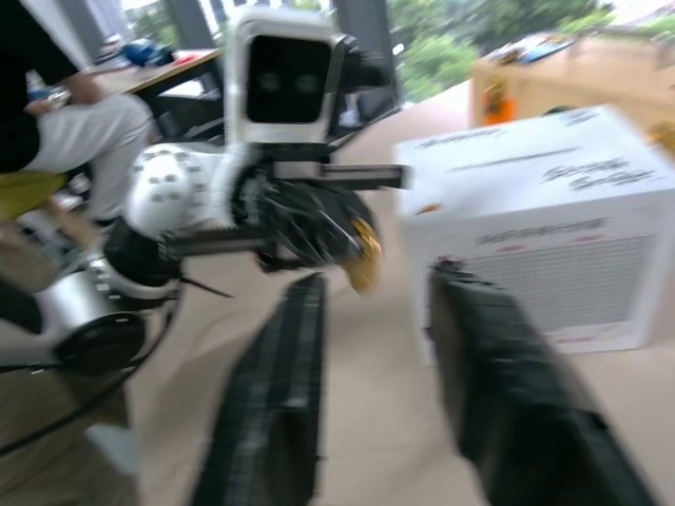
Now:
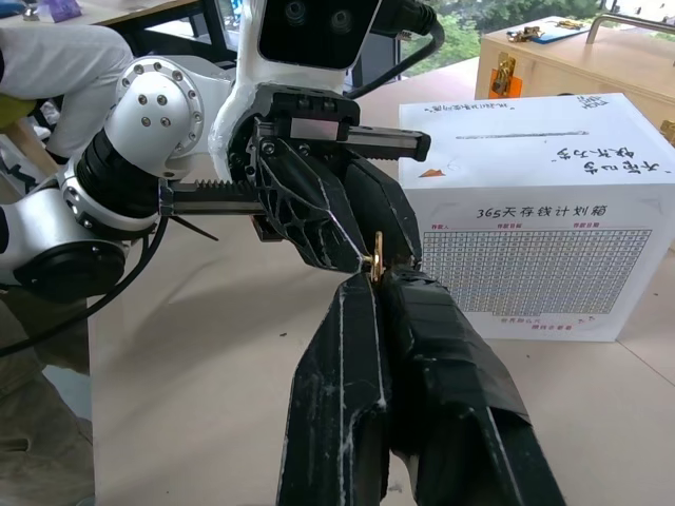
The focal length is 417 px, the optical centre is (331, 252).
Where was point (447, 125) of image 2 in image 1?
[438, 159]
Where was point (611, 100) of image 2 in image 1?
[596, 113]
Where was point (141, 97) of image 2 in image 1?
[153, 179]
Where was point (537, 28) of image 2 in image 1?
[522, 49]
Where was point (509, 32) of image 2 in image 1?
[496, 55]
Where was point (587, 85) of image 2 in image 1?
[577, 98]
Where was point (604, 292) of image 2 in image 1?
[619, 300]
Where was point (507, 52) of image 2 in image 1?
[495, 75]
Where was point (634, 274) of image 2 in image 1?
[645, 280]
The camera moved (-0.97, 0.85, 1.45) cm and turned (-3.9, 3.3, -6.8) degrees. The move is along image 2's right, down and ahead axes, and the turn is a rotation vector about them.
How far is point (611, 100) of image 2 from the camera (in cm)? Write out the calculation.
Match in image 1: (596, 113)
Lens distortion: small
With the camera's turn undone = (596, 113) rotated by (3.9, -3.3, 6.8) degrees = (585, 117)
Disparity in x = 585 - 611 = -26 px
Pixels from centre = 585 - 331 = 254 px
Depth = (focal length * move right - pixels from centre * move ahead) / disparity = (417 * (-0.97) - 254 * 1.45) / (-26) = (-404.49 - 368.3) / (-26) = -772.79 / (-26) = 29.7 cm
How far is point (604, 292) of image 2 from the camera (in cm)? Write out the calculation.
Match in image 1: (619, 300)
Lens distortion: small
With the camera's turn undone = (619, 300) rotated by (3.9, -3.3, 6.8) degrees = (577, 301)
Disparity in x = 577 - 604 = -27 px
Pixels from centre = 577 - 331 = 246 px
Depth = (focal length * move right - pixels from centre * move ahead) / disparity = (417 * (-0.97) - 246 * 1.45) / (-27) = (-404.49 - 356.7) / (-27) = -761.19 / (-27) = 28.2 cm
